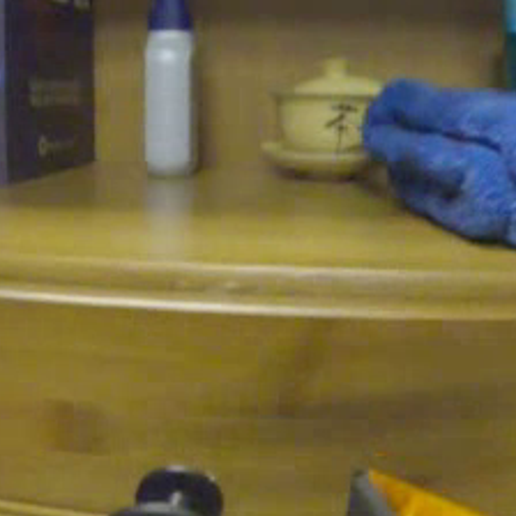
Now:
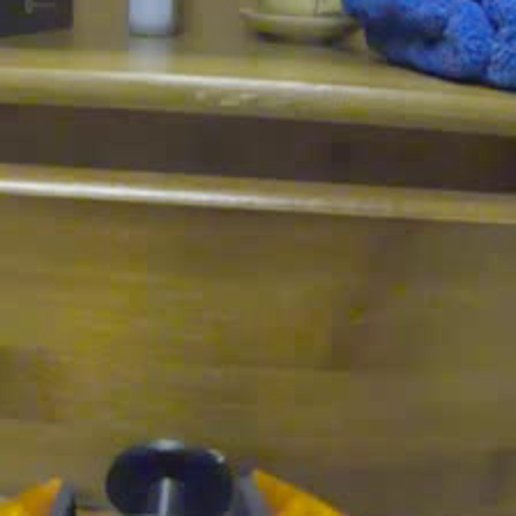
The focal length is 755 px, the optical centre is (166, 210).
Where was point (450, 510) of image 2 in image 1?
out of view
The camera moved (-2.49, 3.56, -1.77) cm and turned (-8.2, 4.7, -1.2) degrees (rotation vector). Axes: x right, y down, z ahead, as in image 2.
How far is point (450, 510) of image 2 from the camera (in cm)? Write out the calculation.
Same point in image 1: out of view, so can't triangulate
Depth by eye ≈ 16.6 cm
